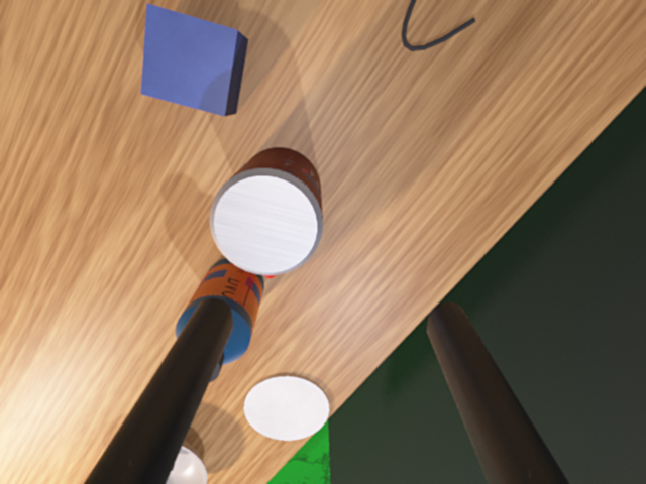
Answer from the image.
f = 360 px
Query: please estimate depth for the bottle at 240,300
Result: 29.8cm
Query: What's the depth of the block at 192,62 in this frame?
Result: 25.3cm
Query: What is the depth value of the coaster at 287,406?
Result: 42.9cm
